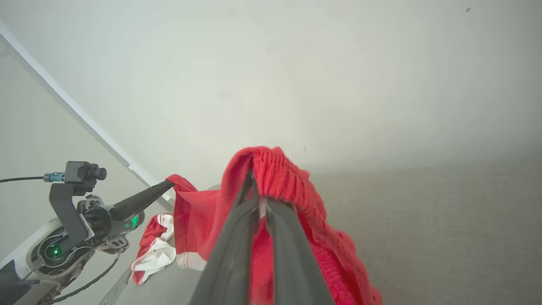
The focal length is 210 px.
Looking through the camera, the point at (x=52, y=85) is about 31.0 in away.
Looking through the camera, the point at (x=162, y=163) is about 40.5 in away.
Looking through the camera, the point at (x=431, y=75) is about 12.7 in away.
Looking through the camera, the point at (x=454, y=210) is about 10.3 in away.
